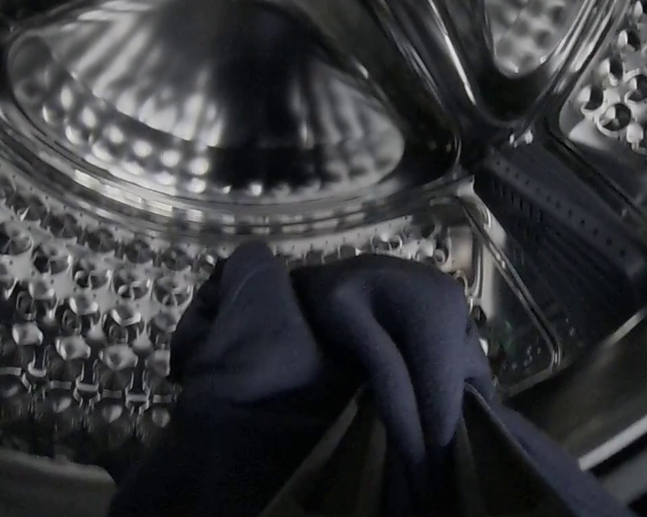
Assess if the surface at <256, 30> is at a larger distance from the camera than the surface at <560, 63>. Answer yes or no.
No.
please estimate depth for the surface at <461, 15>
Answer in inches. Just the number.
7.0
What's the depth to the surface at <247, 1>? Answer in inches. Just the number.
6.6
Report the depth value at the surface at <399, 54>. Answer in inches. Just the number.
7.8
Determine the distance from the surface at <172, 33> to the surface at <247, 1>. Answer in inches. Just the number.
1.8
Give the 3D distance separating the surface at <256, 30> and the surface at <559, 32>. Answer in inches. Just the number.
8.8
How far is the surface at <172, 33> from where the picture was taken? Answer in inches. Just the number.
6.8
